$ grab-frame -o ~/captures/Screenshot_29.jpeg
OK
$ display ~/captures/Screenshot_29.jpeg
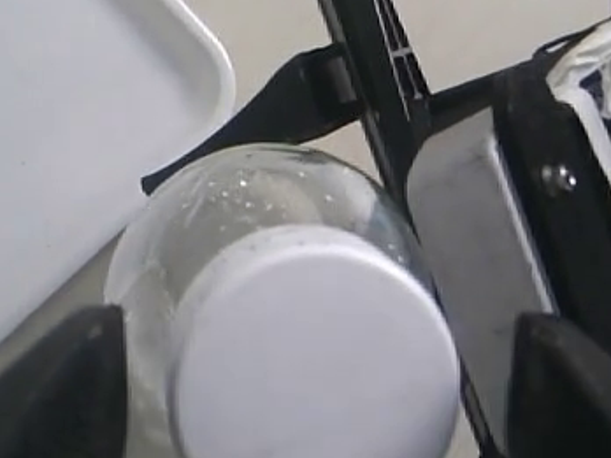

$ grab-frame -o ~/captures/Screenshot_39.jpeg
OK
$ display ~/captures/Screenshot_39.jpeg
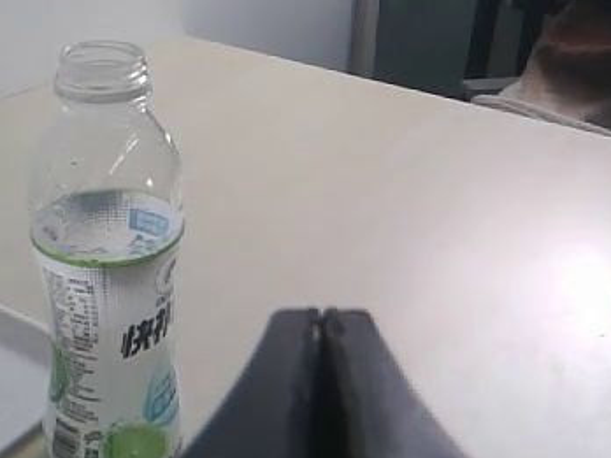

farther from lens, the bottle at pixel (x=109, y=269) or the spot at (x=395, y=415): The bottle at pixel (x=109, y=269)
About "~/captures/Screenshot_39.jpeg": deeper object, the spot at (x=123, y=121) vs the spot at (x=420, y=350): The spot at (x=420, y=350)
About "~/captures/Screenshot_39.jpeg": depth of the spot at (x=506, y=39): 2.430 m
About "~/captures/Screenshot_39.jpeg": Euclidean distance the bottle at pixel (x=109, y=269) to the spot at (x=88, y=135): 0.059 m
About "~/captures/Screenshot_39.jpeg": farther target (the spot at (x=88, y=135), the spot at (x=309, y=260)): The spot at (x=309, y=260)
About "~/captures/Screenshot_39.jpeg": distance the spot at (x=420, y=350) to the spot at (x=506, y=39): 2.014 m
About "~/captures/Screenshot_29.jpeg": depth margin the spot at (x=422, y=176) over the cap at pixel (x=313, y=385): 0.062 m
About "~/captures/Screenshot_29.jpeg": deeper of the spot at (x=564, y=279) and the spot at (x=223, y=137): The spot at (x=223, y=137)
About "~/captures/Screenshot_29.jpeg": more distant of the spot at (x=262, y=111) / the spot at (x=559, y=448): The spot at (x=262, y=111)
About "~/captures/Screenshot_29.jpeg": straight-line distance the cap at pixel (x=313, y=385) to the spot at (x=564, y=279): 0.074 m
